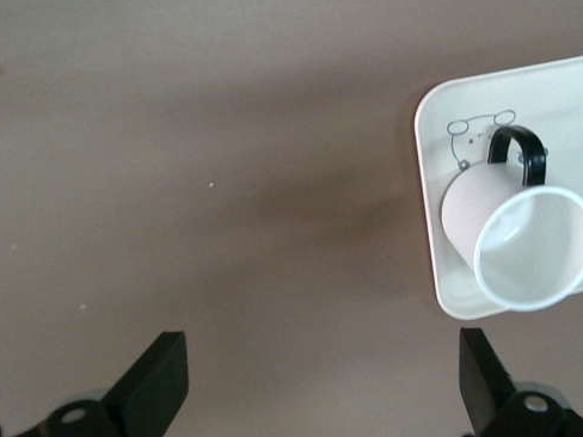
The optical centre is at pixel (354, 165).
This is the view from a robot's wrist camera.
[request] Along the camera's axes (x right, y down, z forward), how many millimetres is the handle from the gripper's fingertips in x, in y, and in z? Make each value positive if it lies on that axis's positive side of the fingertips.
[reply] (133, -72, 155)
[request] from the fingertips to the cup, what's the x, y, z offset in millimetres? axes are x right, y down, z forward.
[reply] (162, 0, 249)
